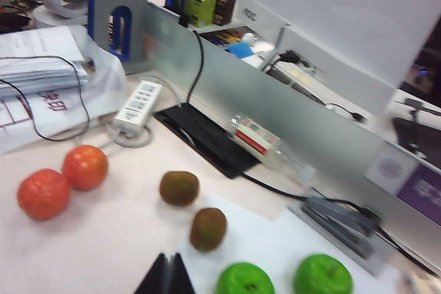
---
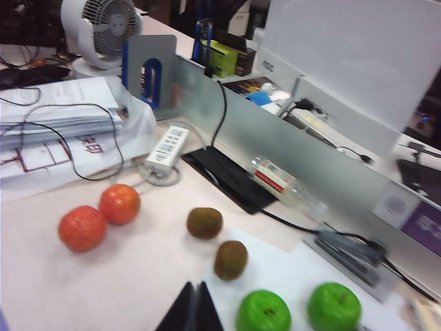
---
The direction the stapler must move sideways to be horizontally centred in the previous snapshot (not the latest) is left.
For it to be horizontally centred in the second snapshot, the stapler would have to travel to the left.
